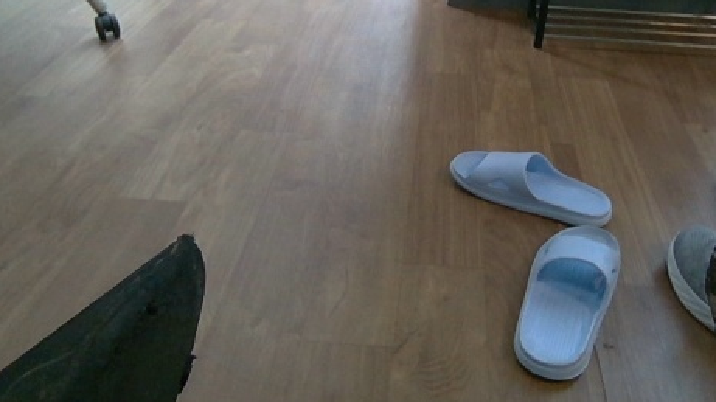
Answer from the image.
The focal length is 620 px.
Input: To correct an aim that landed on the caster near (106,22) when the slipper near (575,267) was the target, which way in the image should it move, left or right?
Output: right
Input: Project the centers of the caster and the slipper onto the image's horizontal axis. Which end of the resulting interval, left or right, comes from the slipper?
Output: right
